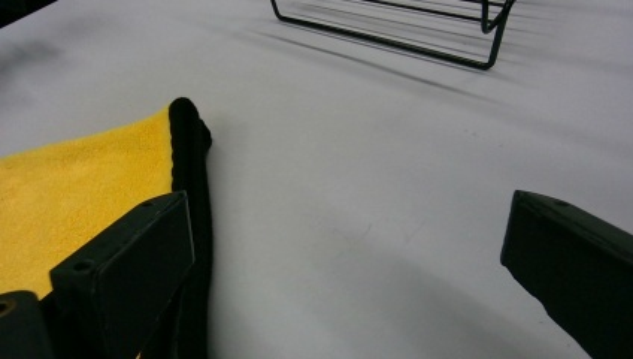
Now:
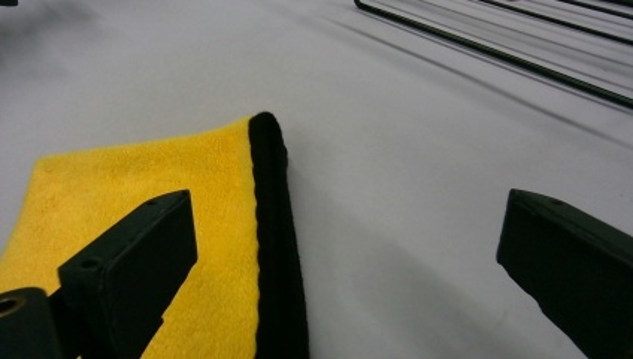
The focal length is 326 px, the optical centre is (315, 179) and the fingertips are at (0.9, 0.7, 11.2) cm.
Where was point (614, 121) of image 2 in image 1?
[467, 80]
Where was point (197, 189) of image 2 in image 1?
[131, 165]
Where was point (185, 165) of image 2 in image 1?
[123, 148]
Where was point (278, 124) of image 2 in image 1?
[195, 107]
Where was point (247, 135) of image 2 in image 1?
[167, 117]
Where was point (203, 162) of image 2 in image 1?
[137, 144]
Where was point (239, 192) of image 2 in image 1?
[164, 163]
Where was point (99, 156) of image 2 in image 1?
[51, 149]
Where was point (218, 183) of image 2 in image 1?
[148, 158]
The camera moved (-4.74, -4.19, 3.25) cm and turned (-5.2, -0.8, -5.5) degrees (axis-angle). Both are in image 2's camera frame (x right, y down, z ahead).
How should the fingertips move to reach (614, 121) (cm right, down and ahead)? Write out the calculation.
Match in image 1: (467, 80)
Lens distortion: small
With the camera's turn undone = (467, 80) rotated by (5.2, 0.8, 5.5) degrees = (488, 62)
Disparity in x = 488 - 614 = -126 px
Pixels from centre = 488 - 315 = 173 px
Depth = (focal length · move right - pixels from centre · move ahead) / disparity = (326 · (-4.74) - 173 · 3.25) / (-126) = (-1545.24 - 562.25) / (-126) = -2107.49 / (-126) = 16.7 cm
Right of the camera ≈ 15.5 cm
Down from the camera ≈ -3.0 cm
Offset = (right, down, depth) - fingertips = (15.5, -3.0, 16.7) - (0.9, 0.7, 11.2) = (14.6, -3.7, 5.5) cm
Between the fingers? no
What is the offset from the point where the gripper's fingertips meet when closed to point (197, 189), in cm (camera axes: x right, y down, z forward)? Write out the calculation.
Match in image 1: (131, 165)
Lens distortion: small
With the camera's turn undone = (131, 165) rotated by (5.2, 0.8, 5.5) degrees = (139, 118)
Disparity in y = 118 - 189 = -71 px
Pixels from centre = 118 - 179 = -61 px
Depth = (focal length · move down - pixels from centre · move ahead) / disparity = (326 · (-4.19) - (-61) · 3.25) / (-71) = (-1365.94 - (-198.25)) / (-71) = -1167.69 / (-71) = 16.4 cm
Right of the camera = (x - centre x) · depth / focal length = (197 - 315) · 16.4 / 326 = -5.9 cm
Down from the camera = (y - centre y) · depth / focal length = (189 - 179) · 16.4 / 326 = 0.5 cm
Offset = (right, down, depth) - fingertips = (-5.9, 0.5, 16.4) - (0.9, 0.7, 11.2) = (-6.8, -0.2, 5.2) cm
Between the fingers? no
